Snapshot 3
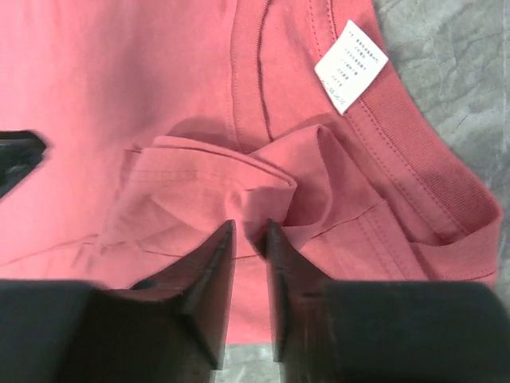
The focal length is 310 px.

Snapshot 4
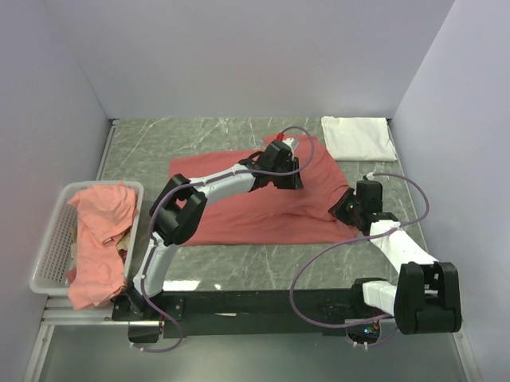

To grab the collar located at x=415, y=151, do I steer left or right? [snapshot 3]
Right.
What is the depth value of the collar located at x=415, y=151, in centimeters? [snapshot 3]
Approximately 14.5 cm.
